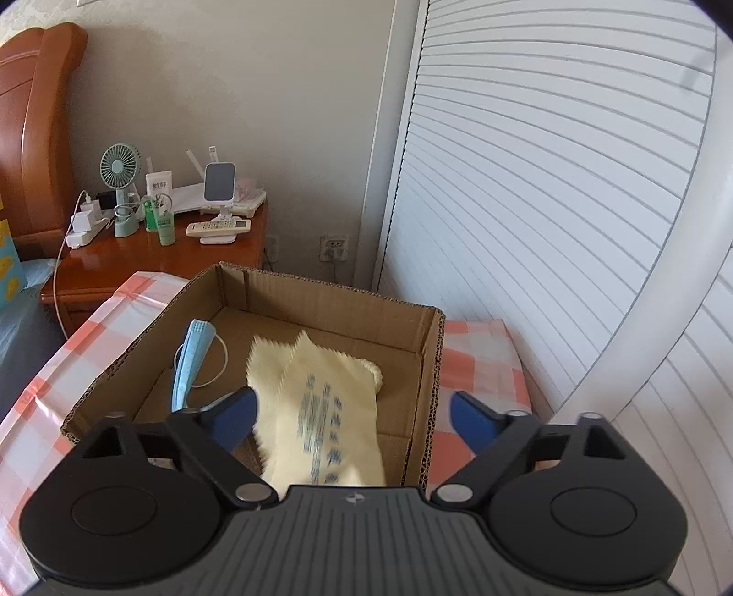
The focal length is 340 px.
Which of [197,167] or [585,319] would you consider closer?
[585,319]

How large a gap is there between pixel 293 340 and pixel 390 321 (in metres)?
0.11

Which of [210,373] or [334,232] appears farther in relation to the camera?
[334,232]

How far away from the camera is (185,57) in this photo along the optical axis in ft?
1.92

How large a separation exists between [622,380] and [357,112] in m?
0.84

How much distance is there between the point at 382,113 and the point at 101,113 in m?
0.77

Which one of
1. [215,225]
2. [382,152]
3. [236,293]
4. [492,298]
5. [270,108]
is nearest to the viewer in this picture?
[236,293]

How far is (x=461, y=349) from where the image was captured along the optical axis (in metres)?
0.40

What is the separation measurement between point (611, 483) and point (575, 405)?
271mm

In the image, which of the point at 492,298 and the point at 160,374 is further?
the point at 492,298

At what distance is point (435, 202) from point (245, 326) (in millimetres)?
462

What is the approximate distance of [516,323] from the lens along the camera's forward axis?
0.42 metres

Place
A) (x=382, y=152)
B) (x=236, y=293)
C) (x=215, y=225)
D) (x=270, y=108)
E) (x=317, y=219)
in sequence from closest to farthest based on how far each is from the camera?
(x=236, y=293), (x=215, y=225), (x=270, y=108), (x=382, y=152), (x=317, y=219)

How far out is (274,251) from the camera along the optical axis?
1.01 meters

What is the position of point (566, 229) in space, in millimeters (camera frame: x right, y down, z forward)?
(236, -95, 321)

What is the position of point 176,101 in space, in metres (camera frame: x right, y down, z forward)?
(-0.454, -0.540, 0.655)

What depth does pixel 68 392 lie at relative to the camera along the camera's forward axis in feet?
0.90

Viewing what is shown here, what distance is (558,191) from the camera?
0.32 m

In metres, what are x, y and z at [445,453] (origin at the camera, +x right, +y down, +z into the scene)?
(0.083, 0.127, 0.288)

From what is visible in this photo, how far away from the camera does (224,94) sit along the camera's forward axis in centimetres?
68.0

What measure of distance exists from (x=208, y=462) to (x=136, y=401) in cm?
26.5

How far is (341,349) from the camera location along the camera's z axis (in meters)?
0.37

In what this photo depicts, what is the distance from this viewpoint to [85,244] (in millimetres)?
601
